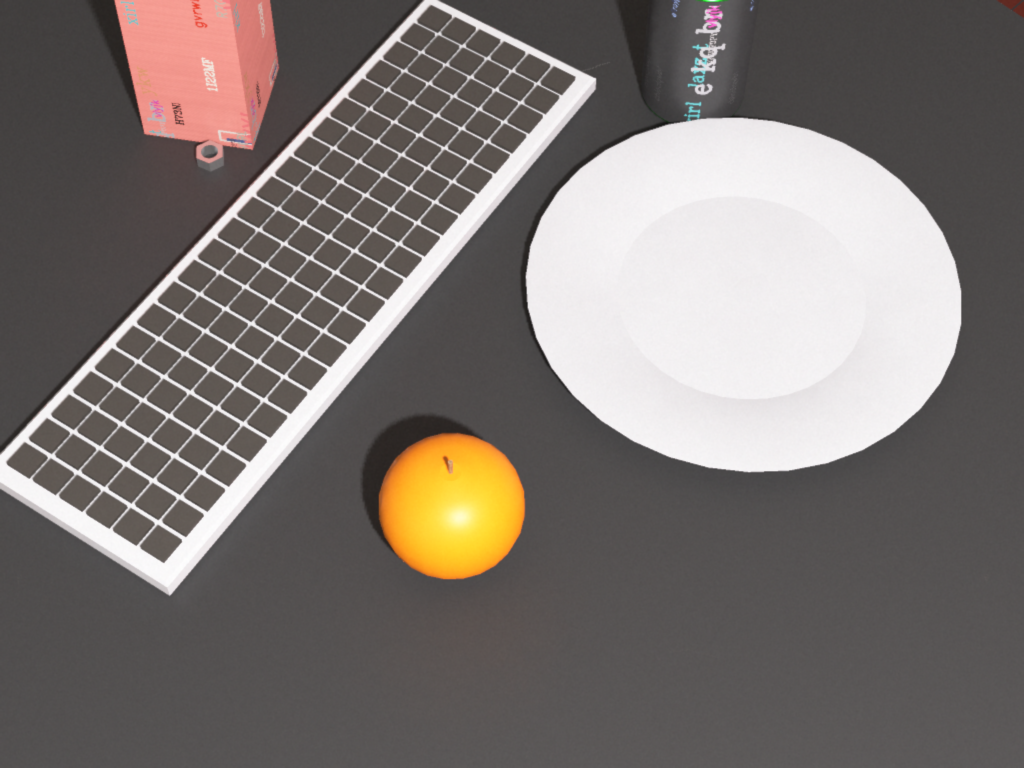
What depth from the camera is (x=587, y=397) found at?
113.8cm

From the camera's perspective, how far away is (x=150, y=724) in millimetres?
1042

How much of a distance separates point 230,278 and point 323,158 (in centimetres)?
10.4

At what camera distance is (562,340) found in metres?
1.161

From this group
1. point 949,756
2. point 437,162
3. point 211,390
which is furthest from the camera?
point 437,162

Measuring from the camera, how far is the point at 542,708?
1.049 metres

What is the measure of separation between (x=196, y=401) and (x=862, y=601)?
0.387m

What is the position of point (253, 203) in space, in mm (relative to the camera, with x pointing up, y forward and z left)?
(109, 1208, 156)

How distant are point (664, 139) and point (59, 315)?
0.384m

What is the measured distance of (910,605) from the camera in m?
1.084

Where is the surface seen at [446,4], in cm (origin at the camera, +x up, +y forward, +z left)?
(25.1, 132.1, 4.3)

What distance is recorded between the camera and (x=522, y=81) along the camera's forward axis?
1.263m

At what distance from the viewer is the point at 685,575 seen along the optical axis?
43.02 inches

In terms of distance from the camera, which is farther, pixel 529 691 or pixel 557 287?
pixel 557 287

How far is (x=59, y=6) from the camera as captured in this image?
1317 mm

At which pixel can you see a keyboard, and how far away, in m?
(289, 293), 1.172 m

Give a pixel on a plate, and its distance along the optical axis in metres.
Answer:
(743,294), 1.190 metres

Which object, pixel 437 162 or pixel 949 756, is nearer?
pixel 949 756

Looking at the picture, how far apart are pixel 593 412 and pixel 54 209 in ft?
1.186
